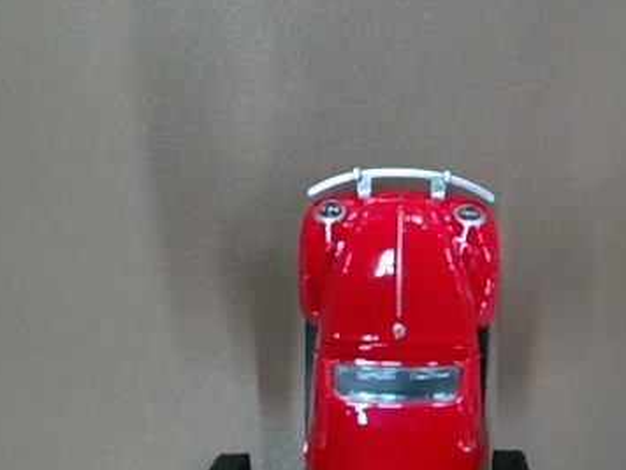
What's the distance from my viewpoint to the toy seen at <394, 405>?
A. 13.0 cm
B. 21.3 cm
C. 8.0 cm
A
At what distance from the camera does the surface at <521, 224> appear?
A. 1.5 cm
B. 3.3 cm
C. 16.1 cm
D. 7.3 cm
C
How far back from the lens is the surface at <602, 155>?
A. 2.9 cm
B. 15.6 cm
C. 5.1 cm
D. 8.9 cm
B
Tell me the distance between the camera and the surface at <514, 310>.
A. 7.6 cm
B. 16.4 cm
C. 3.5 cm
B
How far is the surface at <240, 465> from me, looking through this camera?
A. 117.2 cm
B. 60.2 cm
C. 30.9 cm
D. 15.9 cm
D
